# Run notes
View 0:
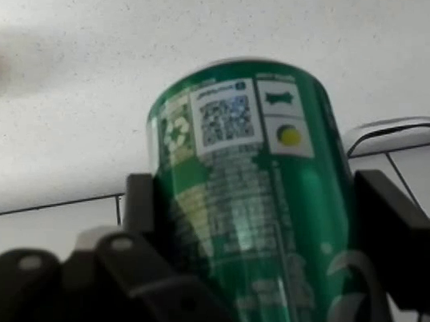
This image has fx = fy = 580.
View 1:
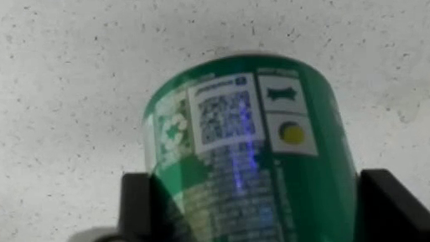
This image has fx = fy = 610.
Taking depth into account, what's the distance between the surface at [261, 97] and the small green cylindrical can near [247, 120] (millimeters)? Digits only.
8
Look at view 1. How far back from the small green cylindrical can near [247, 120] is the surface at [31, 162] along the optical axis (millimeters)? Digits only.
270
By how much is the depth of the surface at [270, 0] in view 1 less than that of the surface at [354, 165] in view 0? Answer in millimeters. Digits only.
504
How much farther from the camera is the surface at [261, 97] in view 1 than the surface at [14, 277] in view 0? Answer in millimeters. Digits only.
51
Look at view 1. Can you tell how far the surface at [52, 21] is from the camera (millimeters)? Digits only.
364
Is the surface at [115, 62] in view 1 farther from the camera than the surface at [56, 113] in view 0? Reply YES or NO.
NO.
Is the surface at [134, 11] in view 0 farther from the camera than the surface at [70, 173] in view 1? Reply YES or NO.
YES.
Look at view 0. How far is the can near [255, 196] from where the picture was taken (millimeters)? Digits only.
141
